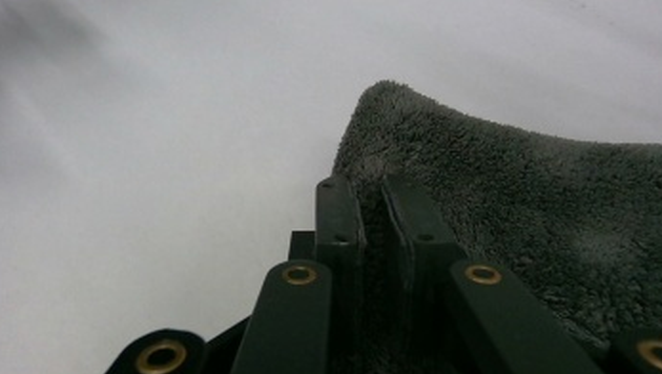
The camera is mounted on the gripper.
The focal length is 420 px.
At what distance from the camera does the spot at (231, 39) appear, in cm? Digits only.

21.1

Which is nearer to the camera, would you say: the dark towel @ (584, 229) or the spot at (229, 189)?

dark towel @ (584, 229)

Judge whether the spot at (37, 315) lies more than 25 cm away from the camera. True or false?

false

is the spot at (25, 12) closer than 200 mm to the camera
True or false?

false

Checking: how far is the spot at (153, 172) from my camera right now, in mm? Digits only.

177

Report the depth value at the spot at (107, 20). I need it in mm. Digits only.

238

